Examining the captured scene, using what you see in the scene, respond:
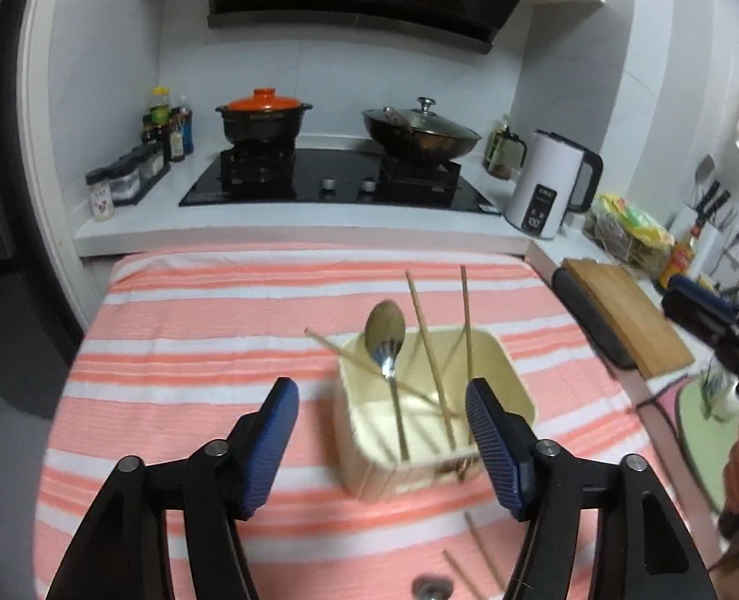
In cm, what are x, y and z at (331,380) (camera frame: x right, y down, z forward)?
(-4.7, 9.8, 38.7)

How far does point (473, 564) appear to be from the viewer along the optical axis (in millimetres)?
228

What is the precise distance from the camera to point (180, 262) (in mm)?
497

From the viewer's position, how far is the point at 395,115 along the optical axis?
502mm

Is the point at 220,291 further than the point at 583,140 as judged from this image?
No

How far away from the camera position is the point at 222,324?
1.401 feet

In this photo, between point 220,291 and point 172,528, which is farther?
point 220,291

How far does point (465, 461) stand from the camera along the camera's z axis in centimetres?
22.3

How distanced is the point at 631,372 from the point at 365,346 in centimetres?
45.0

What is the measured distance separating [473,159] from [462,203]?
0.504 metres

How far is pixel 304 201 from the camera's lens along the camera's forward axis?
24.94 inches

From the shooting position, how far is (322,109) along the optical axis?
36.35 inches

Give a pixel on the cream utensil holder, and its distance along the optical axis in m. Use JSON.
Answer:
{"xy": [508, 381], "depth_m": 0.282}

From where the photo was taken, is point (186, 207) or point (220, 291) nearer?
point (220, 291)

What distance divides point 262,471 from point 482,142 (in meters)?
1.269

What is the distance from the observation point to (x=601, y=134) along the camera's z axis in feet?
2.009

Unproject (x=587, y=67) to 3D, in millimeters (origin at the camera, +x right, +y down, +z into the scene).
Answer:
(615, -667, 581)

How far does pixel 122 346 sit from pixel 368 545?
1.349ft

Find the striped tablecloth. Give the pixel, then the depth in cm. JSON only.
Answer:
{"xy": [184, 363], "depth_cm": 36.7}
